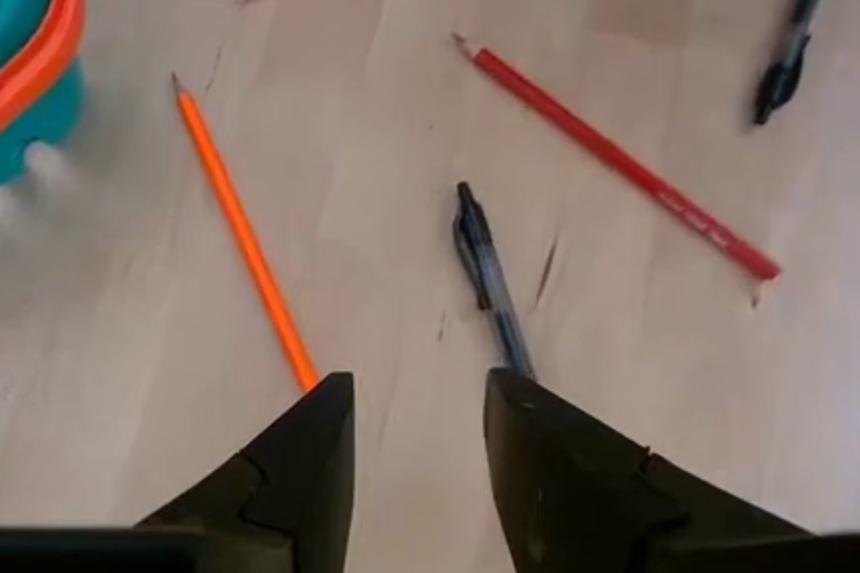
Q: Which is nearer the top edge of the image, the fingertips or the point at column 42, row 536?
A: The fingertips.
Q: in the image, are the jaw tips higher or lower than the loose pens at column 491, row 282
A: Lower.
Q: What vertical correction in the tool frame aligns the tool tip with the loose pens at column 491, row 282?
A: 3.2 centimetres down.
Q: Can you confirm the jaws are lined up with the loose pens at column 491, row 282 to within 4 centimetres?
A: Nope.
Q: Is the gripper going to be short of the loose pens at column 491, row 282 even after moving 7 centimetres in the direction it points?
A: Yep.
